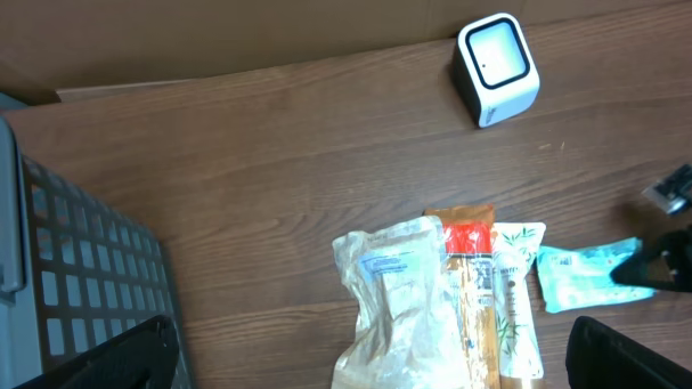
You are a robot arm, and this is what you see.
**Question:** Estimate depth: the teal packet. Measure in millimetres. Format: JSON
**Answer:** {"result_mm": 458}

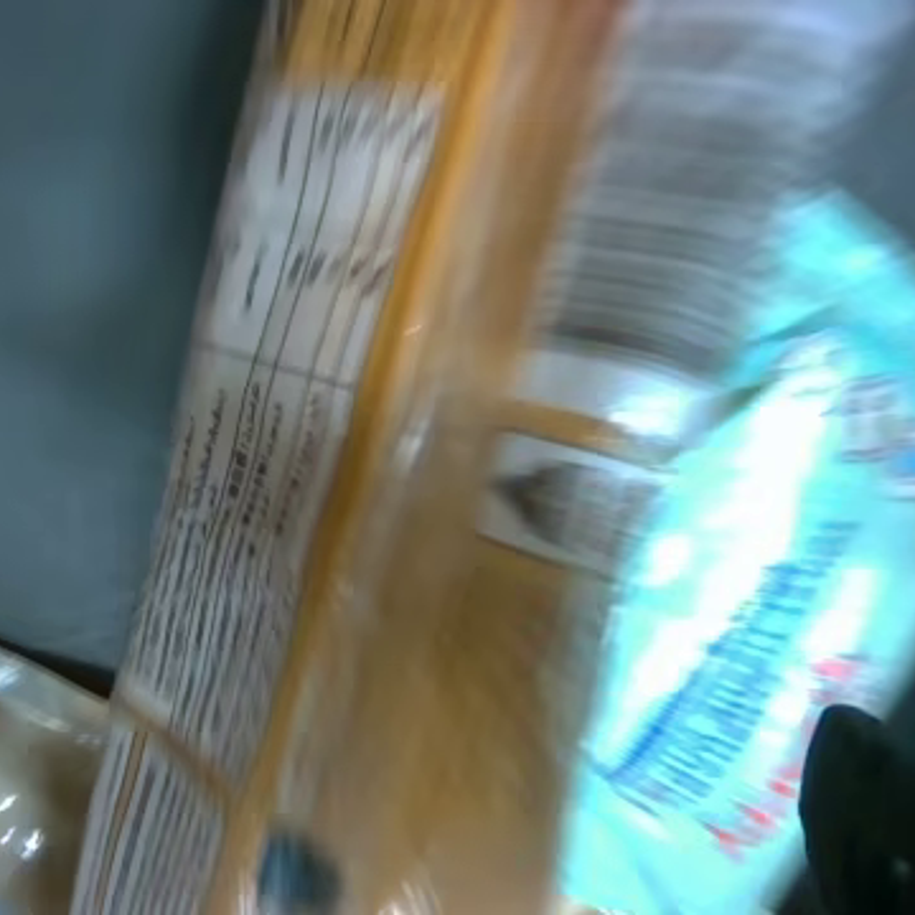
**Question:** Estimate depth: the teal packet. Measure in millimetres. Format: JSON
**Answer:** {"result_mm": 153}

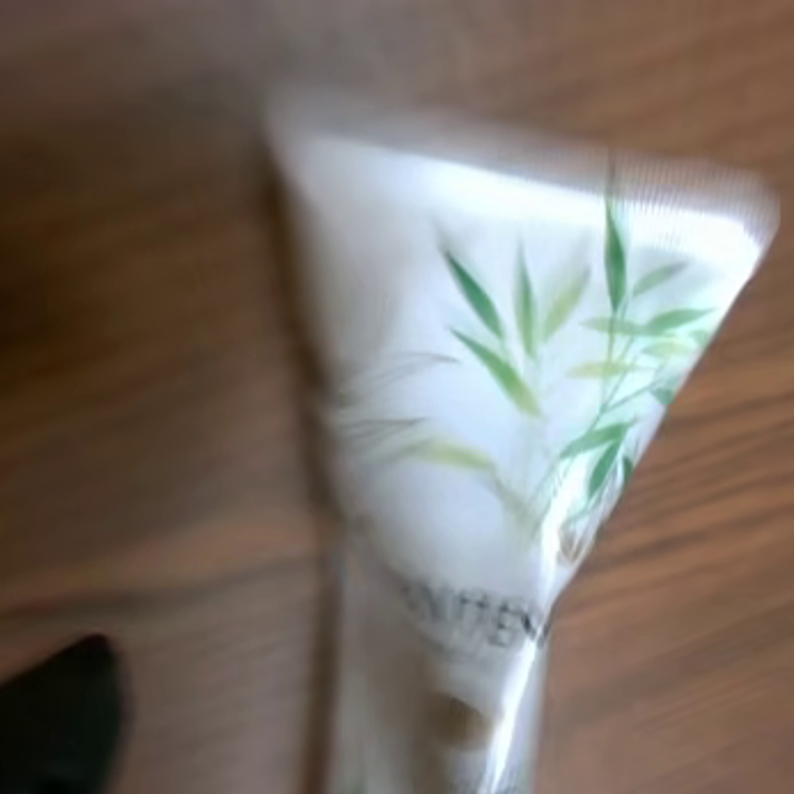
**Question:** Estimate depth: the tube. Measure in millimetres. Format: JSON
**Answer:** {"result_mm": 152}

